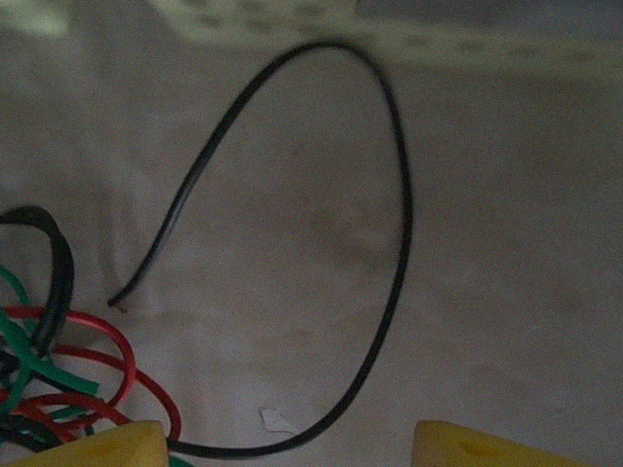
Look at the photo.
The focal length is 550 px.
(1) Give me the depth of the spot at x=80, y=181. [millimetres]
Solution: It's roughly 176 millimetres from the lens.
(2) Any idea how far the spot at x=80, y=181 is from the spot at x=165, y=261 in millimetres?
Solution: They're about 39 millimetres apart.
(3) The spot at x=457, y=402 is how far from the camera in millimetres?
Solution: It's about 171 millimetres away.
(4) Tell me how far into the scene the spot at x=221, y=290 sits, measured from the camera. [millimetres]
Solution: The spot at x=221, y=290 sits about 174 millimetres away.
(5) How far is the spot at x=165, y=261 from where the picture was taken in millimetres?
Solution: It's roughly 174 millimetres from the lens.
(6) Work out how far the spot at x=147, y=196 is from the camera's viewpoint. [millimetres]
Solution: Around 175 millimetres.
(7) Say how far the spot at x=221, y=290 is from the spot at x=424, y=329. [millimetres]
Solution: That's roughly 66 millimetres.
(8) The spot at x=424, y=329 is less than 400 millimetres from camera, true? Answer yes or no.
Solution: Yes.
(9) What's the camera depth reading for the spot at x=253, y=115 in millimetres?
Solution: Its depth is about 175 millimetres.
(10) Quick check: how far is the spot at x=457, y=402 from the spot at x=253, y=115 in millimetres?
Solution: approx 112 millimetres
